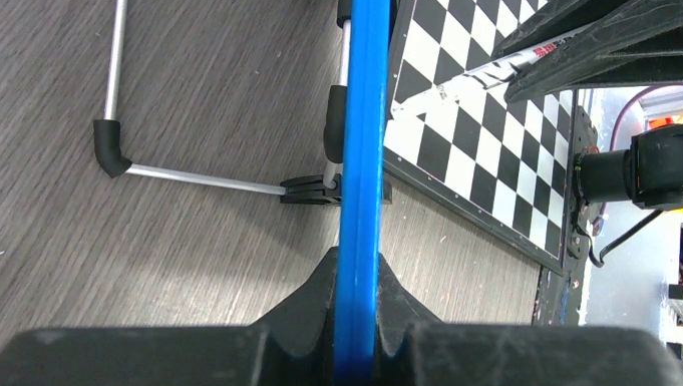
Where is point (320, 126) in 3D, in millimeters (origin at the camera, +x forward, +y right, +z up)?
(285, -13, 43)

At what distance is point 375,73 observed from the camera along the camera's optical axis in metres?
0.07

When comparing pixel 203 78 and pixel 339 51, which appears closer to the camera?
pixel 203 78

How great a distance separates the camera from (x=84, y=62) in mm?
200

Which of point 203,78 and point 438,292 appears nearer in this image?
point 203,78

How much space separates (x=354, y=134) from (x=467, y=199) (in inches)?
11.75

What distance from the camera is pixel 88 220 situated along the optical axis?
195mm

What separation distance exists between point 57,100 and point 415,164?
0.22m

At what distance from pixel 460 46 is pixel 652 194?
282mm

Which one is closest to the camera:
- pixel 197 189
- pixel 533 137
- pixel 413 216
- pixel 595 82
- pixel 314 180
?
pixel 595 82

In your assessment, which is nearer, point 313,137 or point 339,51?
point 313,137

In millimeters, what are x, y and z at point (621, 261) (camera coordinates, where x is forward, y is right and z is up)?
(650, 437, -106)

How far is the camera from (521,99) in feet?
0.60

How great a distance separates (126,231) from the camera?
0.670ft

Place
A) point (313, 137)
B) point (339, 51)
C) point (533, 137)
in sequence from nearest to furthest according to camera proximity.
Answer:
point (313, 137), point (339, 51), point (533, 137)

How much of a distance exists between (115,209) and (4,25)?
0.09 m

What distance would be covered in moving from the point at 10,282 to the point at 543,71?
226 mm

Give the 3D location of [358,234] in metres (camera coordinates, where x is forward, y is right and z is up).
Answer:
(0.072, 0.003, -0.007)

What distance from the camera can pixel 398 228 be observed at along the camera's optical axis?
327 mm

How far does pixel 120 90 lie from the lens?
0.21 m

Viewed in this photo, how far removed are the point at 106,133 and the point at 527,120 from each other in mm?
382

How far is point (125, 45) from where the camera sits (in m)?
0.21

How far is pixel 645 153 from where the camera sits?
1.481 feet
